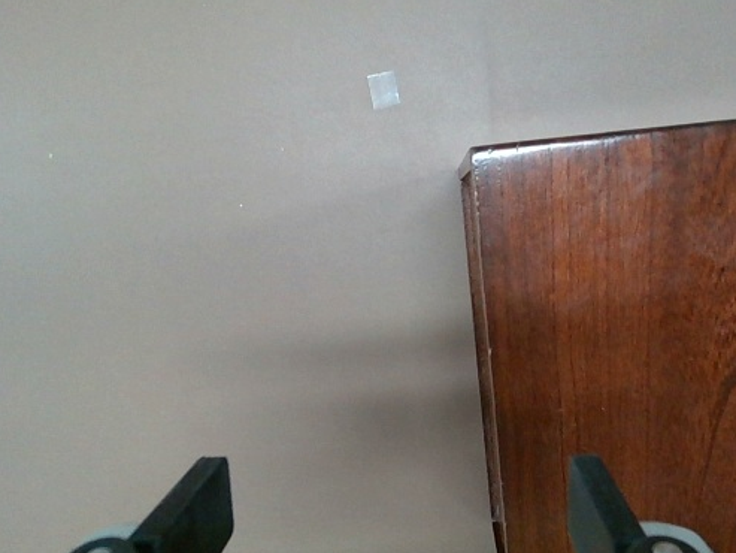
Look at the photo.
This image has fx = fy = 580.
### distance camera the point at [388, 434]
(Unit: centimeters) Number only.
54.4

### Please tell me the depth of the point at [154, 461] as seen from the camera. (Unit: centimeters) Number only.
57.5

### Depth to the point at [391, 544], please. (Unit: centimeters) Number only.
55.6

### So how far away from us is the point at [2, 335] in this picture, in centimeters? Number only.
57.7

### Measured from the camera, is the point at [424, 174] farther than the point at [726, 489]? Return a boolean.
True

